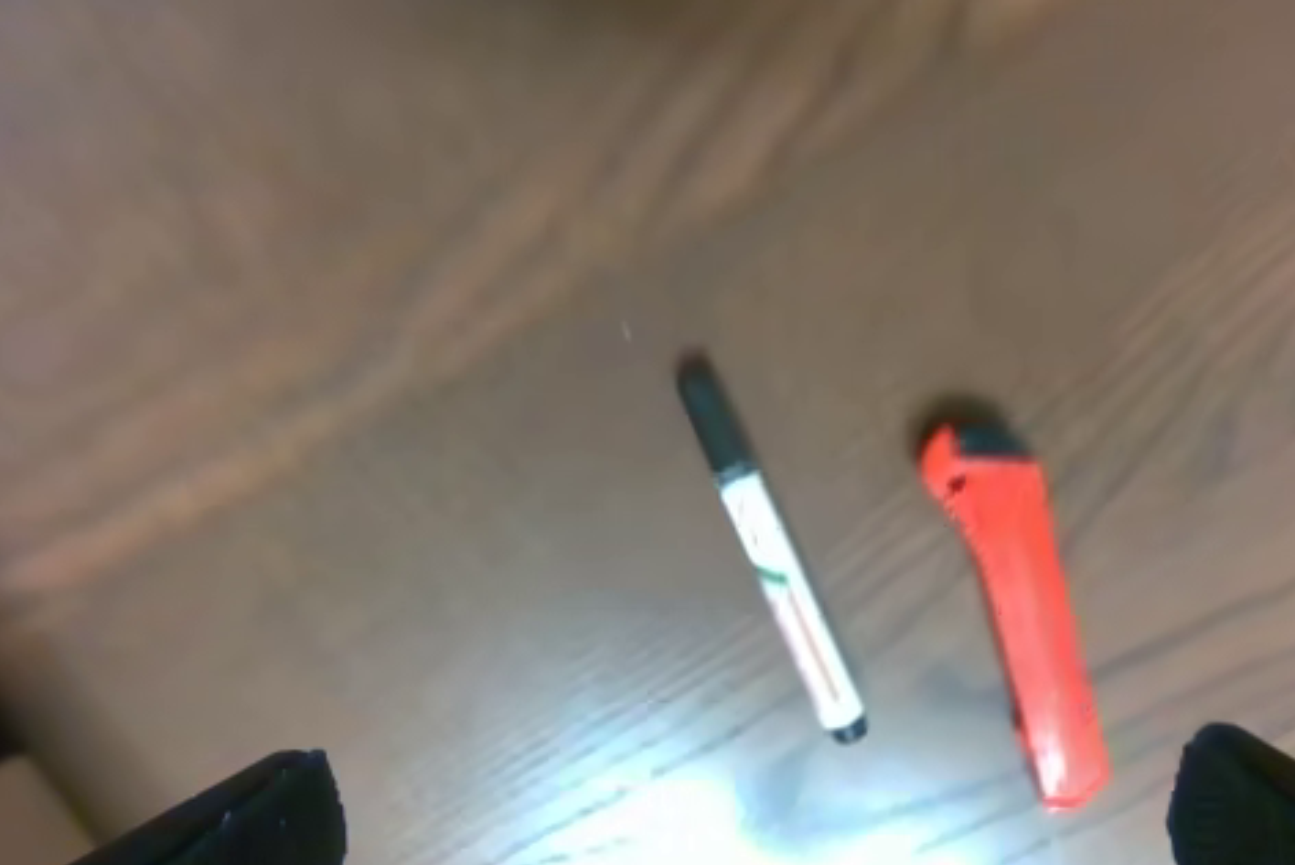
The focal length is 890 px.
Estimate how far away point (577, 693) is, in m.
0.322
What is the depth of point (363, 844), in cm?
32.4
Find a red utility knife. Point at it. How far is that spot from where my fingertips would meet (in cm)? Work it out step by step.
Where the fingertips would meet: pixel (725, 817), depth ≈ 9.5 cm
Red utility knife: pixel (975, 465), depth ≈ 30.2 cm
Forward = object depth − fingertip depth = 30.2 − 9.5 = 20.7 cm
Right of the fingertips ≈ 8.4 cm
Down from the fingertips ≈ -4.3 cm
Distance = √(forward² + right² + down²) = √(20.7² + 8.4² + (-4.3)²) = 22.7 cm
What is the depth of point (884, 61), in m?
0.305
